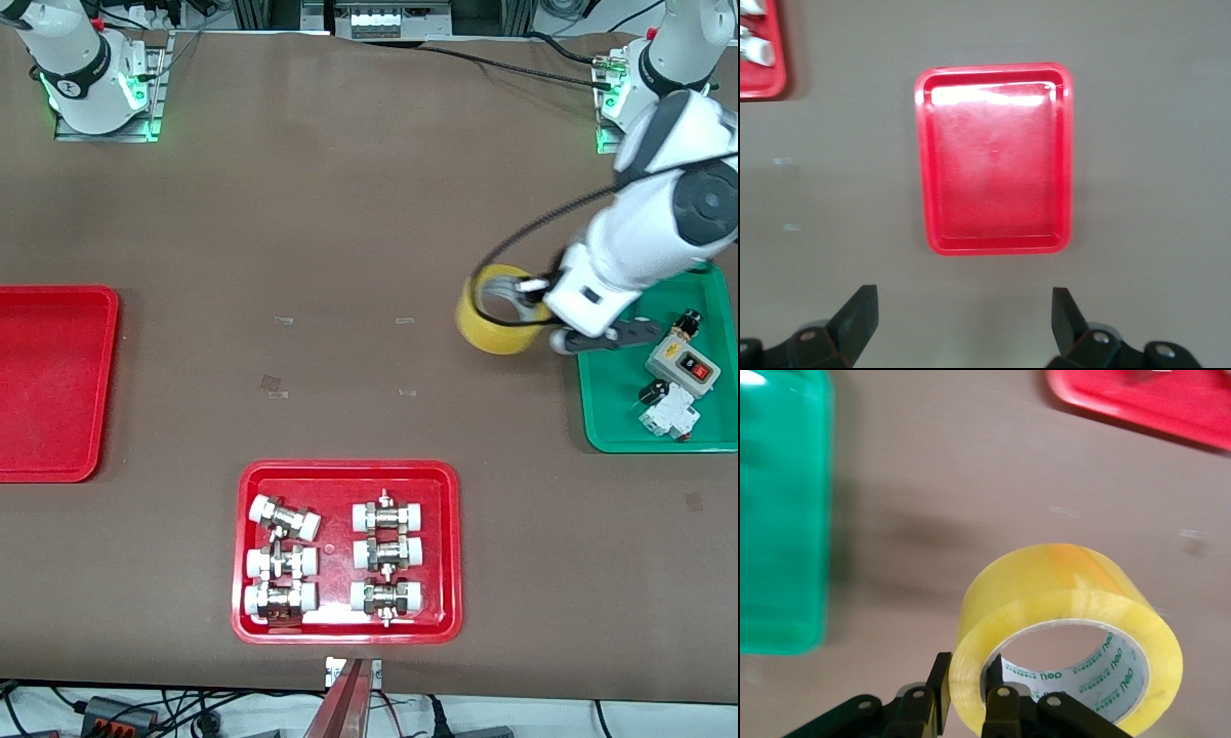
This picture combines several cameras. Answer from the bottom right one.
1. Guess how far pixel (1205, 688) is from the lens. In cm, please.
Around 56.3 centimeters.
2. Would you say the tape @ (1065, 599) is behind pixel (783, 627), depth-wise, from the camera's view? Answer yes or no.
no
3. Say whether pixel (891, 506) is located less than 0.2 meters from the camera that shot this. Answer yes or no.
no
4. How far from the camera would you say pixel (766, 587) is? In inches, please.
Estimated at 13.8 inches.
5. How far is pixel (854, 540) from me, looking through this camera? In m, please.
Approximately 0.354 meters.
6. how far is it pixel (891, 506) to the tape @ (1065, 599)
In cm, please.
approx 28.1 centimeters
